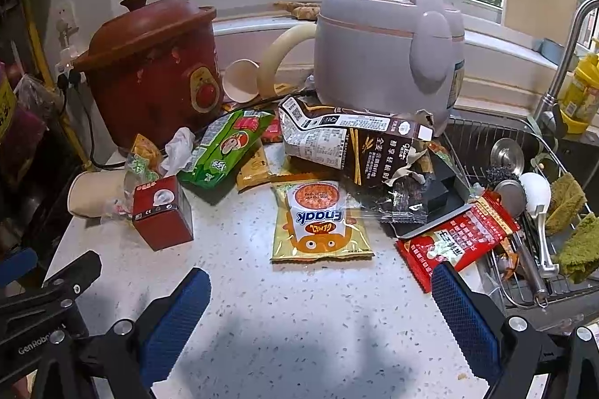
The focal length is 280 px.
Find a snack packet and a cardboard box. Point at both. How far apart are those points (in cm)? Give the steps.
Snack packet: at (314, 221), depth: about 26.0 cm
Cardboard box: at (160, 207), depth: about 22.5 cm
Difference in the image plane: about 14.3 cm
Depth difference = 26.0 - 22.5 = 3.5 cm
Straight-line distance = sqrt(difference in the image plane^2 + depth difference^2) = sqrt(14.3^2 + 3.5^2) = 14.7 cm
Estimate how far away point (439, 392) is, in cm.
16.0
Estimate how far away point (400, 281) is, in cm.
23.5
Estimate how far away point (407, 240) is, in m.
0.256
